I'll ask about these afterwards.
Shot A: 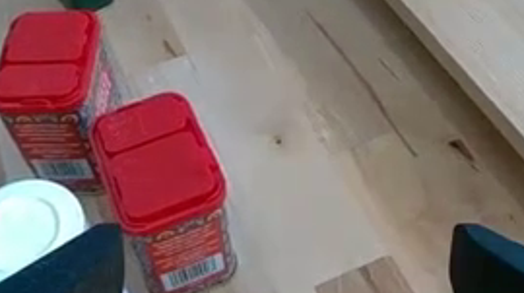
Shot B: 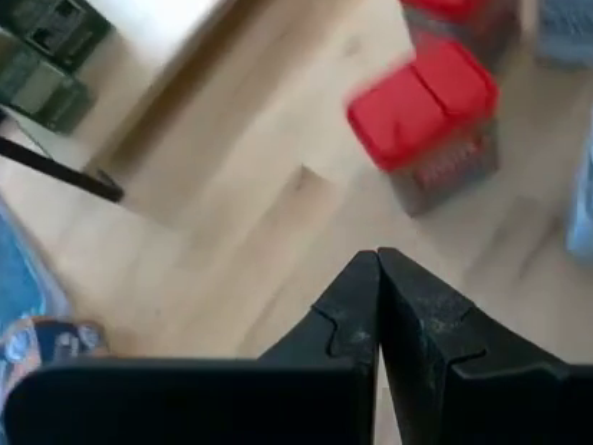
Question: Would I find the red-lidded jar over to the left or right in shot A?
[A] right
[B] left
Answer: [B]

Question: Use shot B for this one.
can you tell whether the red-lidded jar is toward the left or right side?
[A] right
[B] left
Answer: [A]

